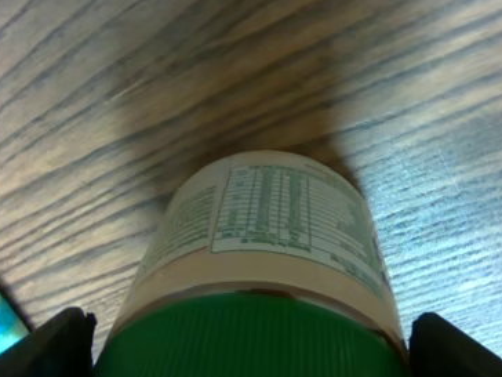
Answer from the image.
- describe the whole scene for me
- A container with a ridged green lid and a beige label printed with a table and small text sits at the bottom center, between two dark gripper tips. The surface behind it is brown wood grain, with a shadow above the container and a bluish sheen on the right. A bit of something teal shows at the lower left edge.
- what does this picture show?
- A wrist-camera view of a green-lidded container with a printed label on a wood-grain surface, with dark gripper tips on either side.
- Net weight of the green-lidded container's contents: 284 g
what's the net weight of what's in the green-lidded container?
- 284 g
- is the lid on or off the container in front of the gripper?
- On, it looks closed
